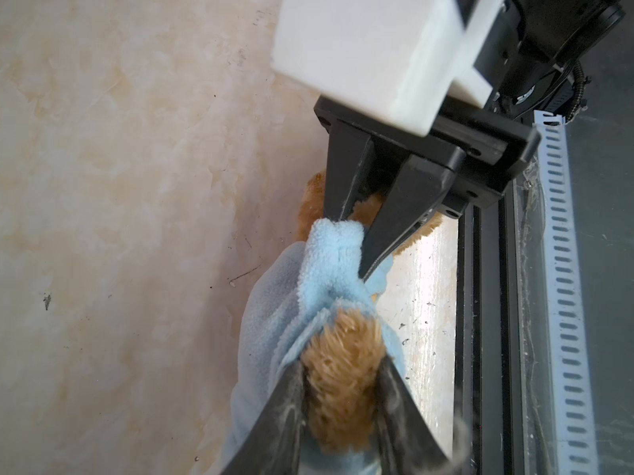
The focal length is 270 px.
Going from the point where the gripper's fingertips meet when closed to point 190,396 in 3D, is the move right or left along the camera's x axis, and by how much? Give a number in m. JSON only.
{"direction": "left", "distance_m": 0.123}

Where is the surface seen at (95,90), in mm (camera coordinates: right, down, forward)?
(-271, -170, 343)

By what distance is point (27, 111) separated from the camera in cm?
33.8

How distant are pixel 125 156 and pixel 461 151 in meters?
0.358

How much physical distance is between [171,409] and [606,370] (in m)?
0.422

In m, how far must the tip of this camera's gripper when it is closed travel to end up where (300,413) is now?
0.018

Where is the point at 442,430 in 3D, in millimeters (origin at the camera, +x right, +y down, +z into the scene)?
(119, 169, 249)

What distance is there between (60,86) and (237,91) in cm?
21.5

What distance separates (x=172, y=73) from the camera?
0.345 metres

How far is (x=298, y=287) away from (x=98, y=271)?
0.282m

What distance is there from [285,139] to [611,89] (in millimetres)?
438

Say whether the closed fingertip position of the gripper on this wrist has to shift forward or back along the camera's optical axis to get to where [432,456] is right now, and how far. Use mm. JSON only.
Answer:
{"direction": "back", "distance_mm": 38}

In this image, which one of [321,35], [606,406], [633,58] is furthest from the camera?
[633,58]

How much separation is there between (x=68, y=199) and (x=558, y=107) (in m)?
0.596

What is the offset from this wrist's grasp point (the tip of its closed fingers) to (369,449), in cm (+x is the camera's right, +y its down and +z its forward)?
(1.0, 1.5, -1.1)

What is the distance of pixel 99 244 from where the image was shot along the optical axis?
11.77 inches

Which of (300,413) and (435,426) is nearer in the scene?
(300,413)

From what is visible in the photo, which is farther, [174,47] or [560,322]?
[174,47]

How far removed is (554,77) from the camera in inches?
10.92

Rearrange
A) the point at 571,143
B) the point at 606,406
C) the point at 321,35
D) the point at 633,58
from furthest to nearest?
1. the point at 633,58
2. the point at 571,143
3. the point at 606,406
4. the point at 321,35

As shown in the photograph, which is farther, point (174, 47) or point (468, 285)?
point (174, 47)

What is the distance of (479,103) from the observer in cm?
10.9

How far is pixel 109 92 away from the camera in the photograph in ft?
1.119

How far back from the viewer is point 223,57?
34.9 centimetres

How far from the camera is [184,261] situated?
0.291 meters

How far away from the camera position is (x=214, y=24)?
0.361m

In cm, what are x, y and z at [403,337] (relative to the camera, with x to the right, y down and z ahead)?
(8.9, 9.4, 26.7)
